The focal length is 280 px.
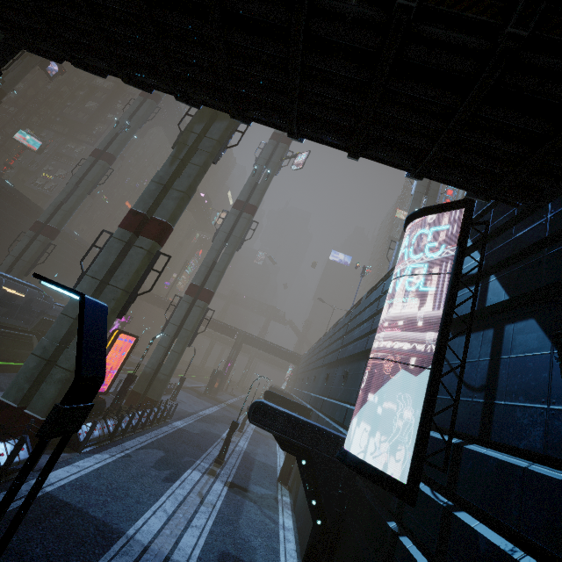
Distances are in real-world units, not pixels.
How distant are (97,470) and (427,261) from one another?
14643mm

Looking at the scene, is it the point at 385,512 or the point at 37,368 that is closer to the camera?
the point at 385,512

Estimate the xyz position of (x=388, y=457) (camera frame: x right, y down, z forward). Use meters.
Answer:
(2.77, 4.54, 7.24)

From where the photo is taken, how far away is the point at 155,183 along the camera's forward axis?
1388 cm

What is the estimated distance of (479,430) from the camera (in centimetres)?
462

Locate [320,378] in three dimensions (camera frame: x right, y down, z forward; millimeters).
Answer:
(3301, 8018, 23219)

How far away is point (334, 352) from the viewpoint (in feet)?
69.0

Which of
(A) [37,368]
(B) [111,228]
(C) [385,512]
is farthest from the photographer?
(B) [111,228]

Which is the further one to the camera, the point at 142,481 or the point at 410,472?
the point at 142,481

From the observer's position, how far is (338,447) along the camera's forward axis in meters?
8.42

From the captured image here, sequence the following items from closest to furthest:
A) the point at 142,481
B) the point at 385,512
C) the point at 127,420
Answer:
1. the point at 385,512
2. the point at 142,481
3. the point at 127,420

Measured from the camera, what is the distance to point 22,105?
52.3m

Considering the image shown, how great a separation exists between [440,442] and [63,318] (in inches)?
536

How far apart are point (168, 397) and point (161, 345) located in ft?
35.9

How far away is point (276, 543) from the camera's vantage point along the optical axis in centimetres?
1123

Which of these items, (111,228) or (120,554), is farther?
(111,228)

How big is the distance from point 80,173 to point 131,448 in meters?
25.6

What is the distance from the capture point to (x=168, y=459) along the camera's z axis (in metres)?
14.6

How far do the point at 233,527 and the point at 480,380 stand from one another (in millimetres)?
11395

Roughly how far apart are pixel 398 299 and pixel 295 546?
11028 millimetres

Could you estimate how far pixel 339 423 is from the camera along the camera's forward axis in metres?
12.8

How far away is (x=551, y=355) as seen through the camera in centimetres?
389

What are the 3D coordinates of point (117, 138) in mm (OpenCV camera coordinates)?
(-16628, -14489, 28531)
